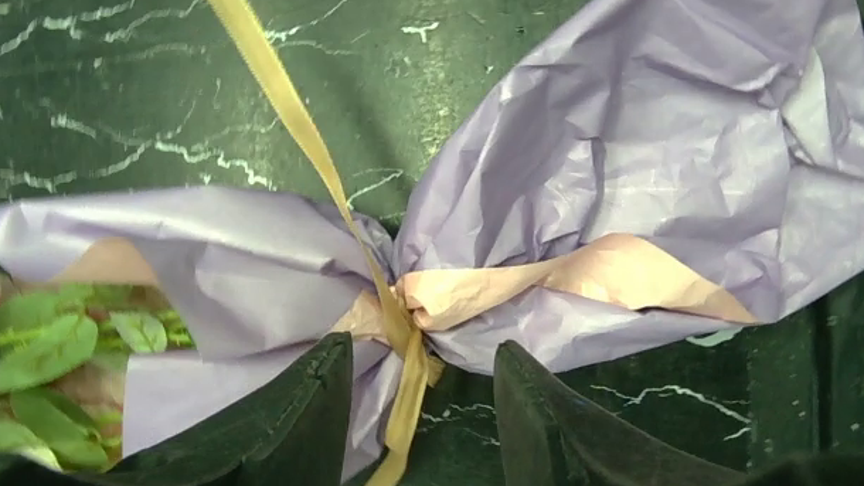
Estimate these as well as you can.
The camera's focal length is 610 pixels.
Say someone nudges the tan ribbon at (618, 271) straight away from the middle of the picture. Would it slide left or right?
Right.
Would tapping the tan ribbon at (618, 271) from the right move it closer to the middle of the image?
Yes.
